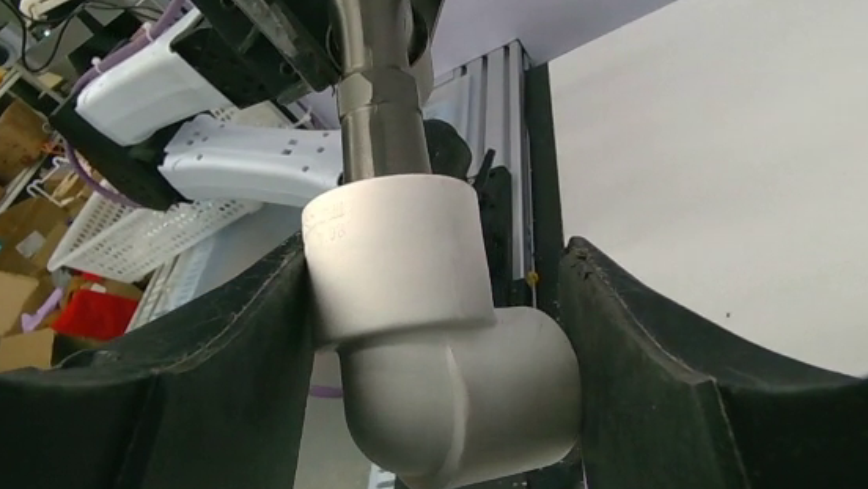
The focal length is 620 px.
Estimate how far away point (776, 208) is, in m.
0.40
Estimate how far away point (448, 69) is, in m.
0.77
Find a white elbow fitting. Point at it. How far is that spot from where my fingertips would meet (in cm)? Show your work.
Where the fingertips would meet: pixel (442, 246), depth: about 14.9 cm
White elbow fitting: pixel (459, 386), depth: about 10.9 cm
Ahead = object depth - fingertip depth = 10.9 - 14.9 = -4.0 cm
Right of the fingertips: about 0.4 cm
Down from the fingertips: about 2.0 cm
Distance = sqrt(ahead^2 + right^2 + down^2) = sqrt((-4.0)^2 + 0.4^2 + 2.0^2) = 4.5 cm
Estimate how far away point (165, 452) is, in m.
0.06
